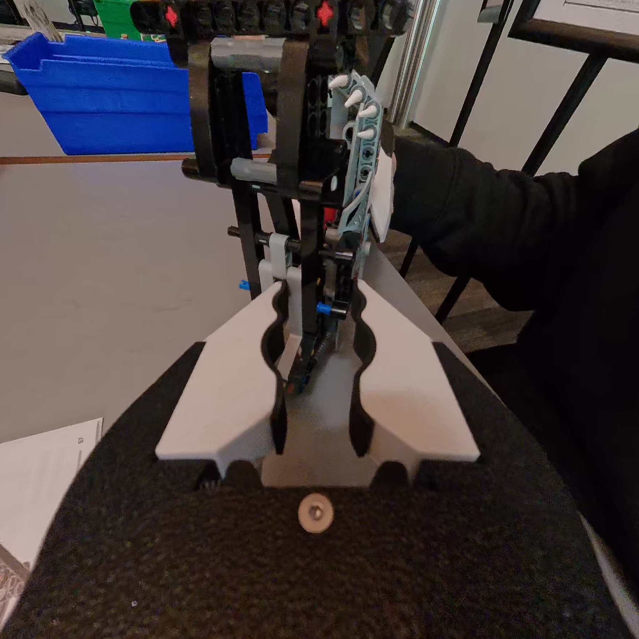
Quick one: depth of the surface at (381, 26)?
7 cm

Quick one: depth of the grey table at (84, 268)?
26 cm

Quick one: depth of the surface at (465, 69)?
255 cm

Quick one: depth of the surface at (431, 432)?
7 cm

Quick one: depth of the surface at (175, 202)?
34 cm

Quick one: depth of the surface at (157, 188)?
36 cm

